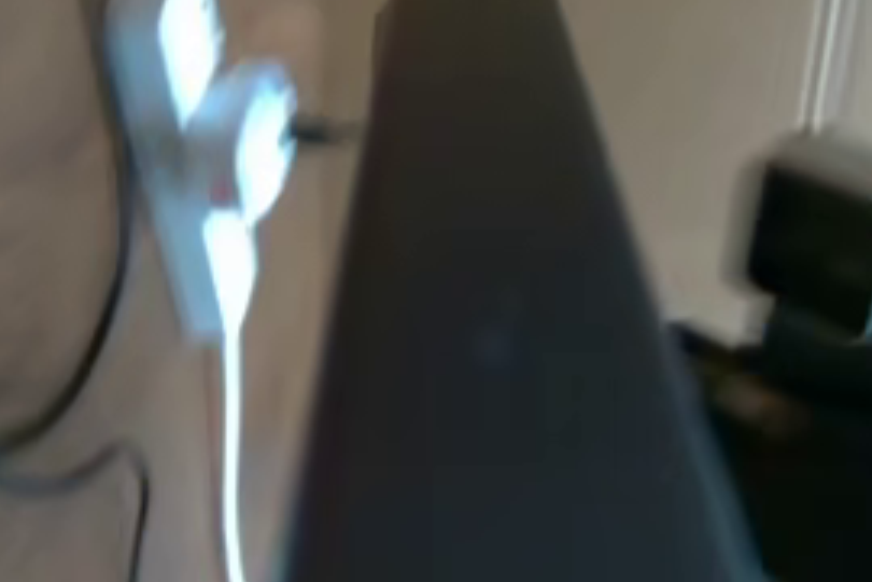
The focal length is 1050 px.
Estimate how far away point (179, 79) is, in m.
0.437
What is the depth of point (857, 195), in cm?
25.0
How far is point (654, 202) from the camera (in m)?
0.959
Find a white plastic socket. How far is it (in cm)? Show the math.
Pixel: (211, 121)
Edge pixels: (137, 158), (292, 113)
Span in the image = √((292 − 137)² + (158 − 113)²) = 161 px
Real span ≈ 7.1 cm
Depth = focal length × real span / span in the image = 1050 × 7.1 / 161 = 46.3 cm
